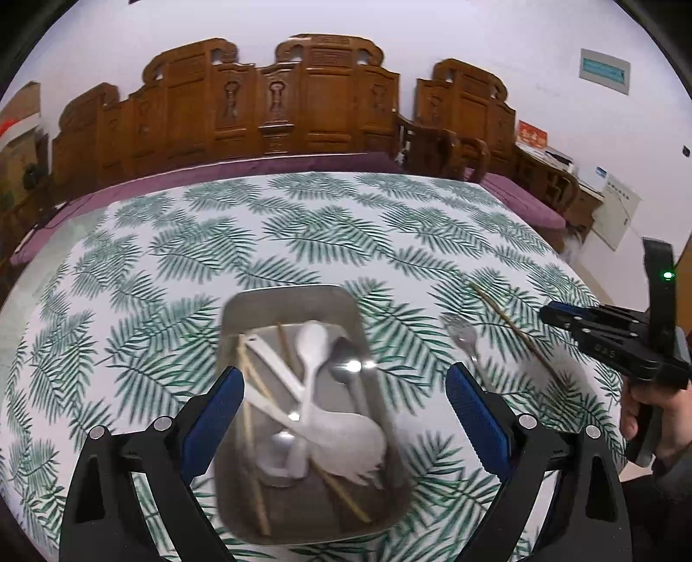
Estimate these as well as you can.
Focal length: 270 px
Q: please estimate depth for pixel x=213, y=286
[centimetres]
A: 31.0
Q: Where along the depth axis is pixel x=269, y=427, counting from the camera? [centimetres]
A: 19.6
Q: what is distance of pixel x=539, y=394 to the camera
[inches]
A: 9.0
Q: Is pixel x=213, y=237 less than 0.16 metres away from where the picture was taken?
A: no
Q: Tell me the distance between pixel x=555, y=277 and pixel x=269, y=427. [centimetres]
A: 53.4
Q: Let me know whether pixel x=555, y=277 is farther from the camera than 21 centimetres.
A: yes
